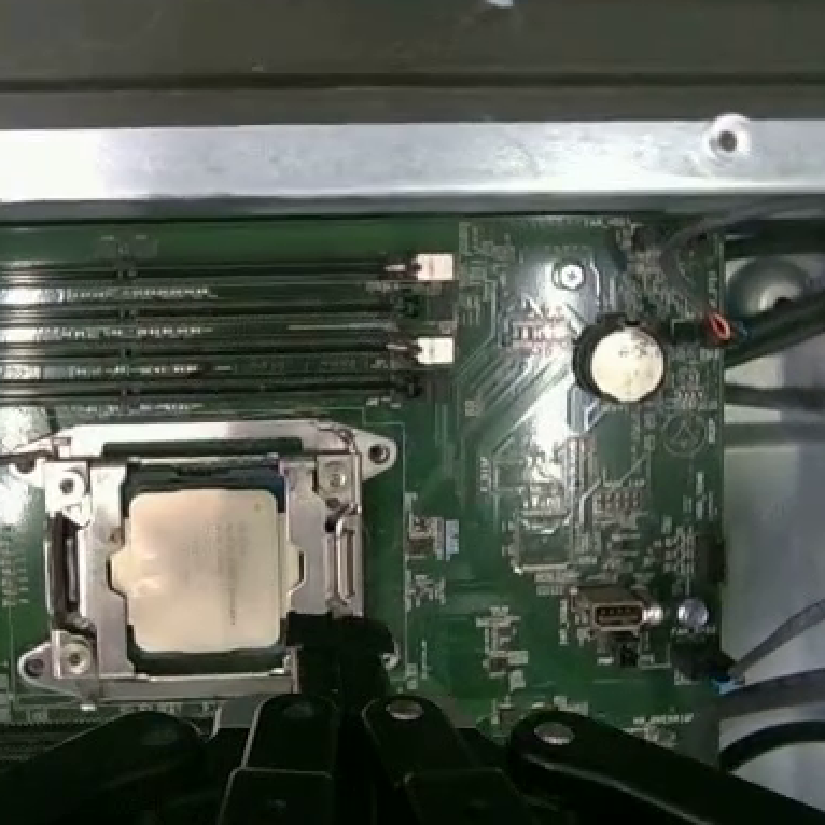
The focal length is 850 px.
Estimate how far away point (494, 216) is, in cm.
23.2
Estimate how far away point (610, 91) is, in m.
0.080
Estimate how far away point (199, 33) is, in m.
0.077
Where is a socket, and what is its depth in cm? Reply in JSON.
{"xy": [341, 556], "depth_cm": 22.9}
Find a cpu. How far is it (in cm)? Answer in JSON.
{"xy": [205, 576], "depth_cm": 22.6}
